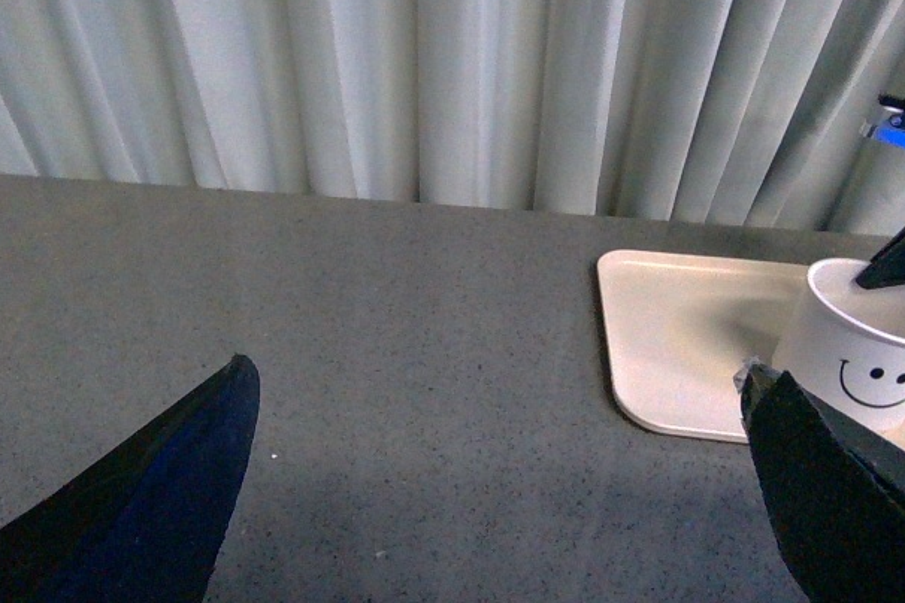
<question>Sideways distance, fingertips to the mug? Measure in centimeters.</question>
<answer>I'd say 23.8 centimeters right.</answer>
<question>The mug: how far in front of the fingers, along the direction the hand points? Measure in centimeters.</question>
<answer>20.4 centimeters more.</answer>
